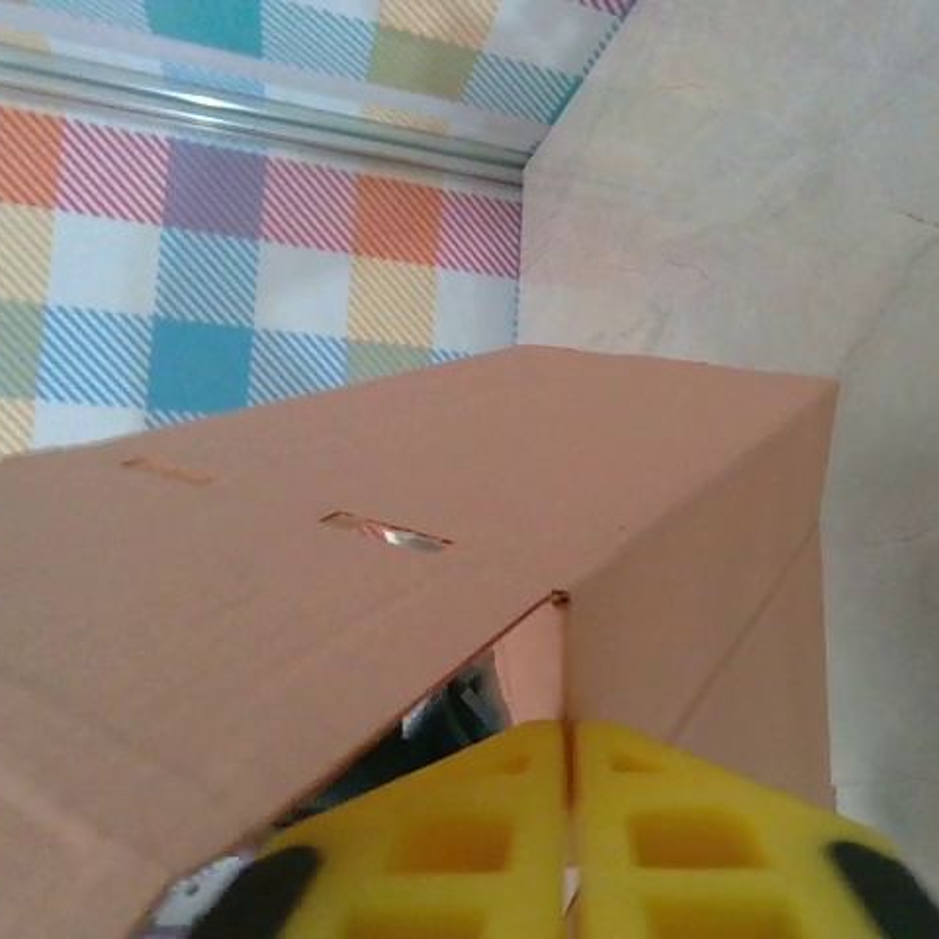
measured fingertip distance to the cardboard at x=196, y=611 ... 0.05 meters
